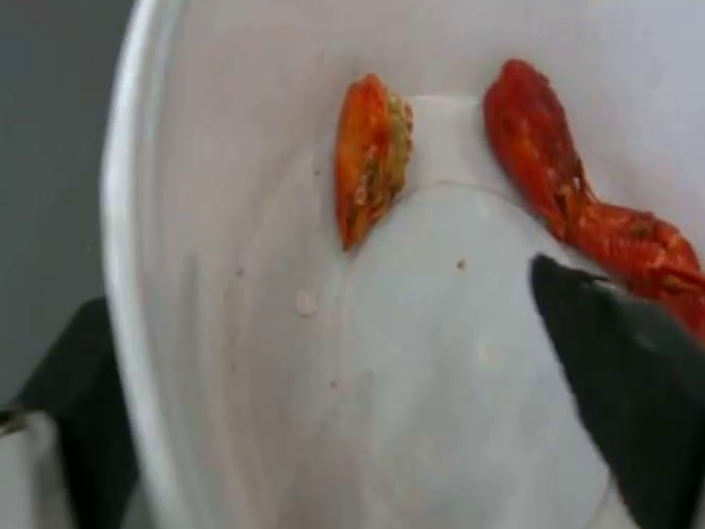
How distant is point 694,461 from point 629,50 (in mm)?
153

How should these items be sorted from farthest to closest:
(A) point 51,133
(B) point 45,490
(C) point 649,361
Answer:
(A) point 51,133 → (C) point 649,361 → (B) point 45,490

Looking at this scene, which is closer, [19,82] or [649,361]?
[649,361]

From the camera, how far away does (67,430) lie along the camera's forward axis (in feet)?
0.262

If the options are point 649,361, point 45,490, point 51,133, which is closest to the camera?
point 45,490

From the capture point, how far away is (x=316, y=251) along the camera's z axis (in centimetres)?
19.6

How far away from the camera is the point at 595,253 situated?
21.0 centimetres

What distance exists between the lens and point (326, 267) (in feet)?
0.639

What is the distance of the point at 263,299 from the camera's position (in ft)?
0.607

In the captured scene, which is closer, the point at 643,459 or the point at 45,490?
the point at 45,490

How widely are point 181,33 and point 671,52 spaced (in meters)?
0.180

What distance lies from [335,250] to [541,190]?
0.286 feet

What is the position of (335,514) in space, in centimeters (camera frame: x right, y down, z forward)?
(-0.6, 6.3, 16.7)

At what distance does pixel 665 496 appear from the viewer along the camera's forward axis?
0.095m

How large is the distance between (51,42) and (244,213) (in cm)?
9.7

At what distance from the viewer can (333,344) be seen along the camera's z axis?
0.609 feet

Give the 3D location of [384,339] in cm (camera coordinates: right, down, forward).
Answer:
(1.2, 2.1, 19.0)

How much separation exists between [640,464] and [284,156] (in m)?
0.143

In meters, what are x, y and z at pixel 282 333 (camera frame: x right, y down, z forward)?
(-0.026, 0.019, 0.183)

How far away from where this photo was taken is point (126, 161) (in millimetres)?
93

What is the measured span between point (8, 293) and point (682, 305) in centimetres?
24.6

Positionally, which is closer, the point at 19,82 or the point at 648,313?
the point at 648,313

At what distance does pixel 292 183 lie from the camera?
20.2 centimetres
